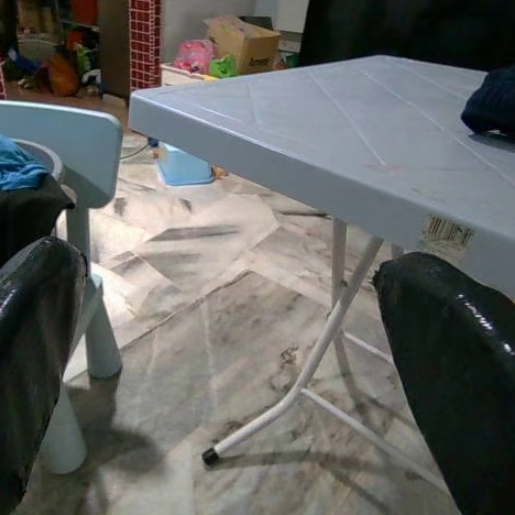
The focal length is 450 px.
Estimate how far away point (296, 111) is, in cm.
52.8
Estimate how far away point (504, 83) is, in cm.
44.8
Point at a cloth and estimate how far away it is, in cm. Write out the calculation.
Pixel: (507, 102)
Edges: (502, 69), (502, 132)
Size in pixels = 132 - 69 = 63 px
Physical size ≈ 6.3 cm
Depth = focal length · physical size / size in pixels = 450 · 6.3 / 63 = 45.0 cm
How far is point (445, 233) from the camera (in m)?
0.33
